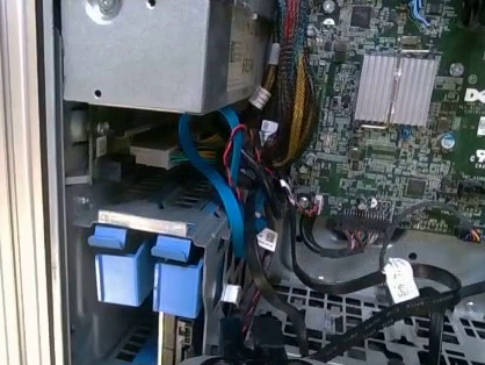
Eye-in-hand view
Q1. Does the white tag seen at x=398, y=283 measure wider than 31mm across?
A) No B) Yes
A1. A

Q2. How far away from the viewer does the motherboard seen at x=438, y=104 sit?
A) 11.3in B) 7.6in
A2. A

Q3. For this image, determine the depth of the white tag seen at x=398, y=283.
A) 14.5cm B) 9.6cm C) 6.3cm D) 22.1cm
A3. D

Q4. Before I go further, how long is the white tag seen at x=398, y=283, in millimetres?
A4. 20mm.

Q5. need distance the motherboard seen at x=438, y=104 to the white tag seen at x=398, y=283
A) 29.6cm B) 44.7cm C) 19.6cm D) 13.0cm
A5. D

